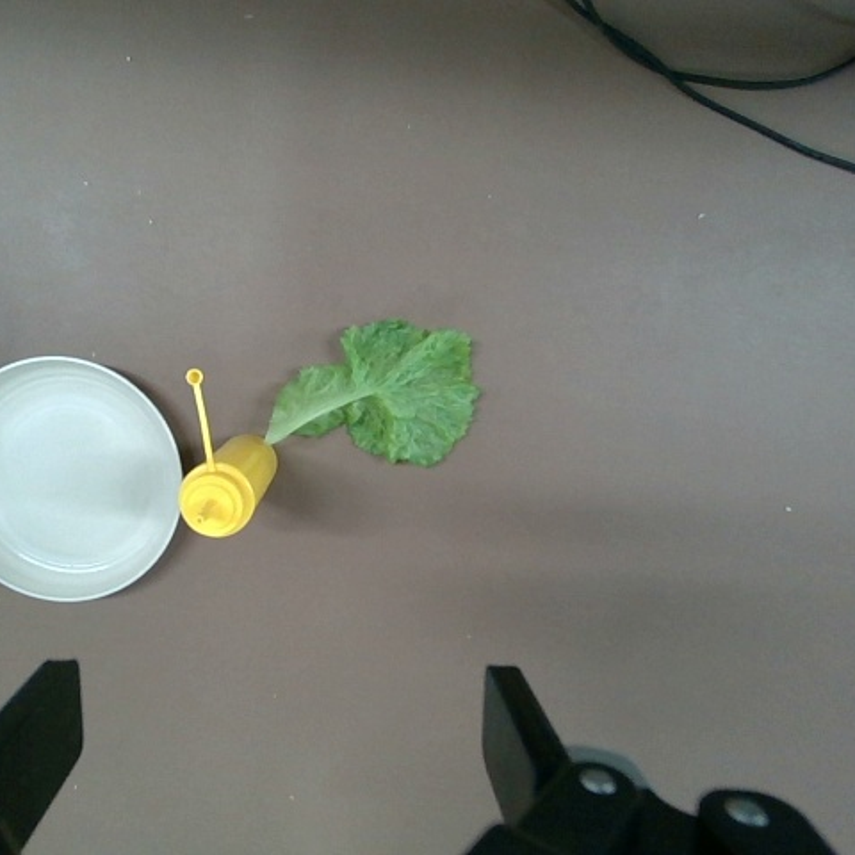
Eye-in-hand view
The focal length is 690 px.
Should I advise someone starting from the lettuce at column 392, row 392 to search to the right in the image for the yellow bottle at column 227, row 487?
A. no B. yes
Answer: A. no
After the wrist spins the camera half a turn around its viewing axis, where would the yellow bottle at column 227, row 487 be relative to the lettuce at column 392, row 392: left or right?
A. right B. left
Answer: A. right
